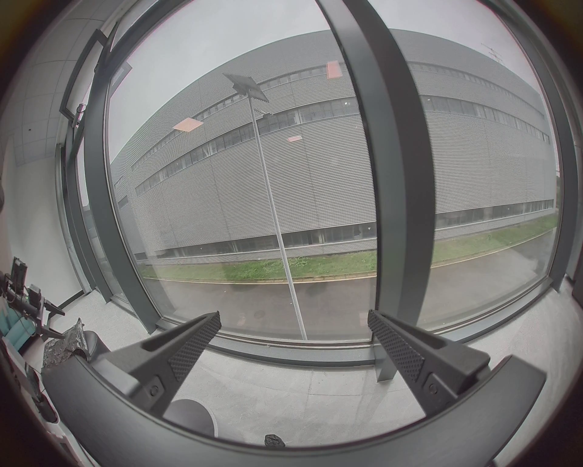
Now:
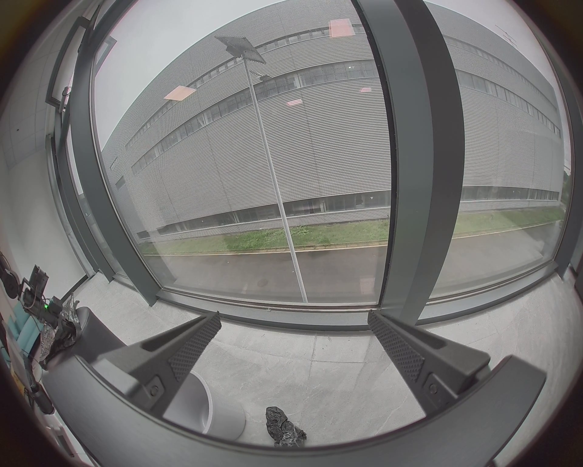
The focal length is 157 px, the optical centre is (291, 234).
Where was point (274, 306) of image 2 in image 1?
[272, 342]
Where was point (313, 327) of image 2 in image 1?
[309, 363]
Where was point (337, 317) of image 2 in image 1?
[332, 354]
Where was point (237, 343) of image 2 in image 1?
[237, 377]
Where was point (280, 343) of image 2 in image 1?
[278, 378]
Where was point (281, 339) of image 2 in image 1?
[279, 374]
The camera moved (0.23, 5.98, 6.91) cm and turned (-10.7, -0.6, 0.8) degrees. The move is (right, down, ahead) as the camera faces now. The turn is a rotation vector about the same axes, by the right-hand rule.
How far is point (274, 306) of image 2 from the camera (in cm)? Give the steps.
Match in image 1: (272, 342)
Lens distortion: too large to triangulate
Depth by eye: about 65.5 cm
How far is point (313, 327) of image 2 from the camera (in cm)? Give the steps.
Match in image 1: (309, 363)
Lens distortion: too large to triangulate
Depth by eye: about 54.9 cm
